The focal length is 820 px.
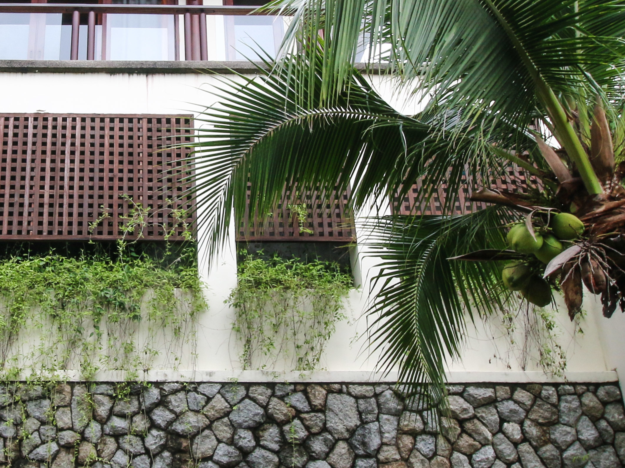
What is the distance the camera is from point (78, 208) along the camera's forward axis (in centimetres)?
653

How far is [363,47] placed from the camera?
175 inches

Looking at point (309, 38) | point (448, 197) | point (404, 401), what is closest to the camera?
point (309, 38)

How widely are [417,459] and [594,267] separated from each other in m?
3.13

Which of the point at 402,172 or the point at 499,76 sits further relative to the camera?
the point at 402,172

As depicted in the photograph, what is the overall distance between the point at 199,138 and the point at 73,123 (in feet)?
7.65

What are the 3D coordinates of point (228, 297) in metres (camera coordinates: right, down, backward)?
(-0.69, 0.51, -6.46)

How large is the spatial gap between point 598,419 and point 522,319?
91 centimetres

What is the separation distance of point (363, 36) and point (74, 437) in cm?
362

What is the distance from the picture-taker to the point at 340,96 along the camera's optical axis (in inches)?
176

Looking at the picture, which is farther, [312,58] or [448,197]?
[448,197]

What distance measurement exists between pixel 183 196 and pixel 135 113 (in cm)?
101

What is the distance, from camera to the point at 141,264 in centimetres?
632

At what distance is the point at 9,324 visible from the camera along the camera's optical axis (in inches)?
236

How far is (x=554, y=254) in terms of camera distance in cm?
369

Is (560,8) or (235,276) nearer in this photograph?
(560,8)

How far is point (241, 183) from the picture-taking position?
445 cm

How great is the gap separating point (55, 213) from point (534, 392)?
404 centimetres

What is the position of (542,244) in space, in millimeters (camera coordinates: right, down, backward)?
(937, 45, -3720)

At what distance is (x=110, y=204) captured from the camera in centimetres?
660

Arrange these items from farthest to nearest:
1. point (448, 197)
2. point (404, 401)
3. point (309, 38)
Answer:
point (404, 401) → point (448, 197) → point (309, 38)

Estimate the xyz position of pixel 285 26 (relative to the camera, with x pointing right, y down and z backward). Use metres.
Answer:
(-0.28, -1.86, -7.38)

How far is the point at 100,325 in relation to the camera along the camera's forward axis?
20.2 feet
